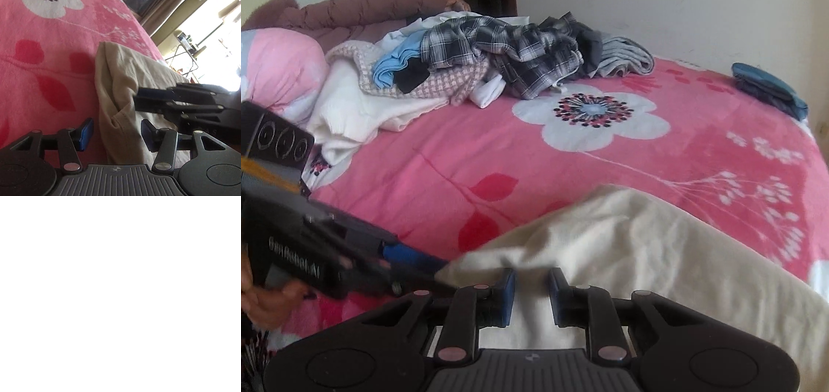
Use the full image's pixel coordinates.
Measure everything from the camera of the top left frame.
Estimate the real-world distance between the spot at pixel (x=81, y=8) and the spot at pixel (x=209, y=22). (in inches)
83.4 inches or so.
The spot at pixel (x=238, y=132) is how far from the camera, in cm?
About 12.5 centimeters.
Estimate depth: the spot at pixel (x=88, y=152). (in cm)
The depth is 16.2 centimeters.
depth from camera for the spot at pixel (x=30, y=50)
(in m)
Depth: 0.175 meters.
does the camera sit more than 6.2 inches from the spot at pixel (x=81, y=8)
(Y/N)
Y.
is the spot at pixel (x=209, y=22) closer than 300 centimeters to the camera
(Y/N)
Y.
